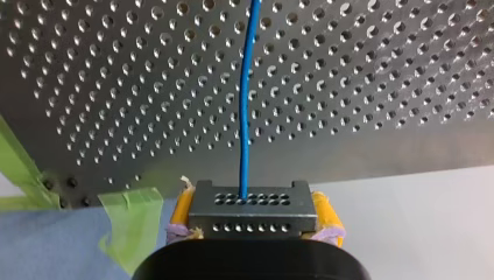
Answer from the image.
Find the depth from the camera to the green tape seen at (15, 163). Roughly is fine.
37 cm from the camera.
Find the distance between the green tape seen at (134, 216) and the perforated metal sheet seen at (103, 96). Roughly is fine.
The distance is about 16 cm.
